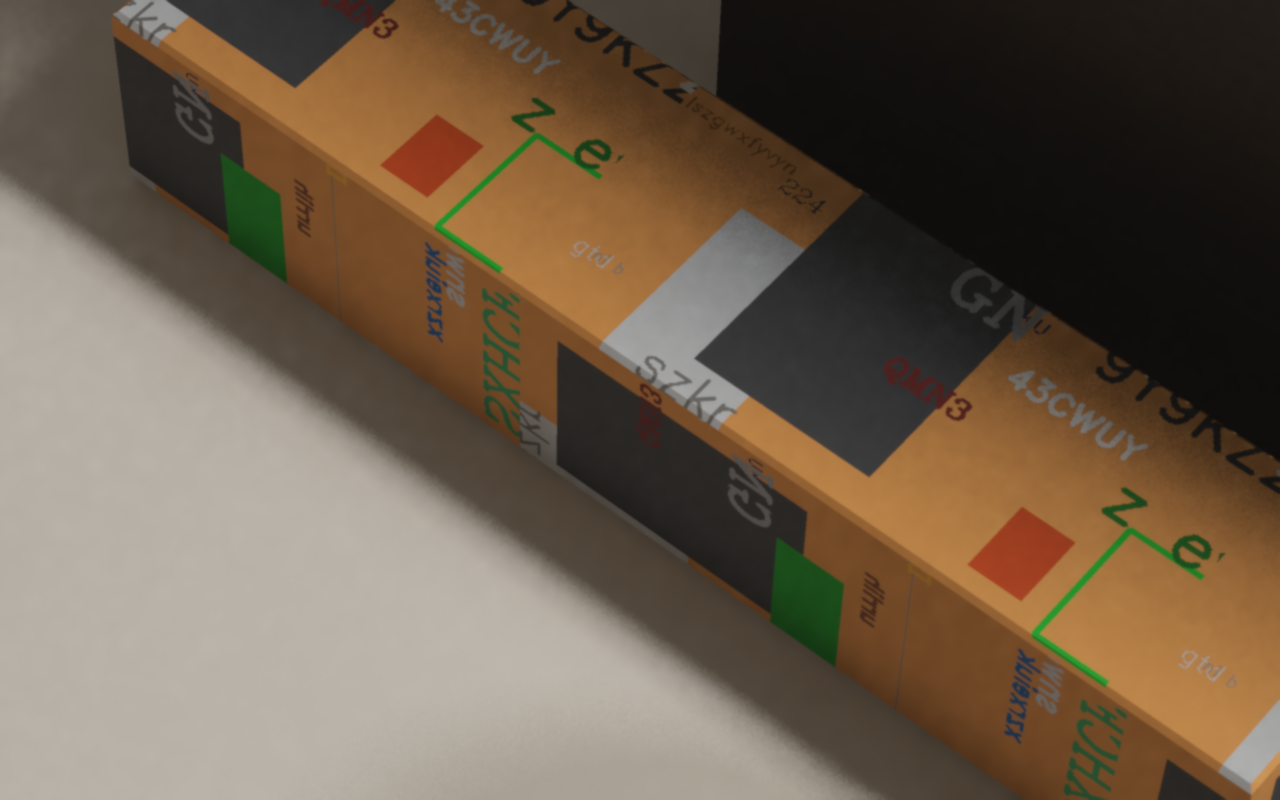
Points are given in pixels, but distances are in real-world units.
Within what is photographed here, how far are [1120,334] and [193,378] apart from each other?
0.422 ft

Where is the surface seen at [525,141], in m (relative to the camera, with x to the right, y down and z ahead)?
(-0.015, -0.035, 0.581)

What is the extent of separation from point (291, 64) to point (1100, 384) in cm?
11.9

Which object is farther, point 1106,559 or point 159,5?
point 159,5

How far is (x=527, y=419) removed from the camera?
0.589 metres

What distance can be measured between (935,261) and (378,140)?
7.7cm

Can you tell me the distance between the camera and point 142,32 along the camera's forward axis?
0.592 m

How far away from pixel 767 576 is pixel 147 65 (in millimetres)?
112

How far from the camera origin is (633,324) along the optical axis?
22.21 inches

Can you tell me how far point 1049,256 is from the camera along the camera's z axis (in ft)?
1.957

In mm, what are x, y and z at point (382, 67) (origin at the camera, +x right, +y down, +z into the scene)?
(-35, -45, 588)

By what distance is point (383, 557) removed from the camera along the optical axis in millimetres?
586

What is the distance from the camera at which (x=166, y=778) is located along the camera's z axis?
1.856ft

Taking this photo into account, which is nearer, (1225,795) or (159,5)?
(1225,795)

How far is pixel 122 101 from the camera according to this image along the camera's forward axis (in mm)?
609

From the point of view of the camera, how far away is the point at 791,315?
1.855 ft

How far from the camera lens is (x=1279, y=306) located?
0.571m

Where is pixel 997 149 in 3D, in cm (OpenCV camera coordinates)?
(4.8, -3.4, 58.7)

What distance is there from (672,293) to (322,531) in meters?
0.061

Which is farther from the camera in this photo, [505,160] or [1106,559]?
[505,160]

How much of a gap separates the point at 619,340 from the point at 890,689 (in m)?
0.059
